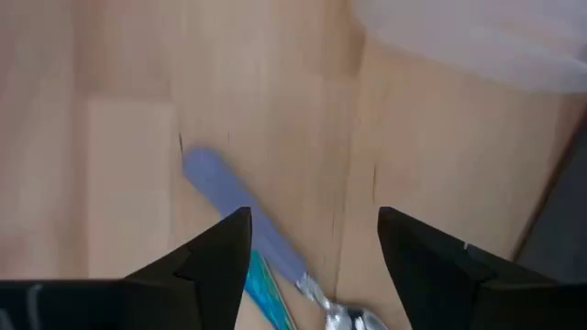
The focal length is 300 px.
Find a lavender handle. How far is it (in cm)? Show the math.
Location: (208, 173)
Endpoints: (189, 152), (304, 273)
Span in pixels = √((304 - 189)² + (273 - 152)²) = 167 px
Actual span ≈ 8.5 cm
Distance = focal length · actual span / span in pixels = 300 · 8.5 / 167 = 15.3 cm
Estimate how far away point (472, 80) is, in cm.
15.0
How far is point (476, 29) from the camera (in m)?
0.147
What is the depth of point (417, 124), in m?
0.152
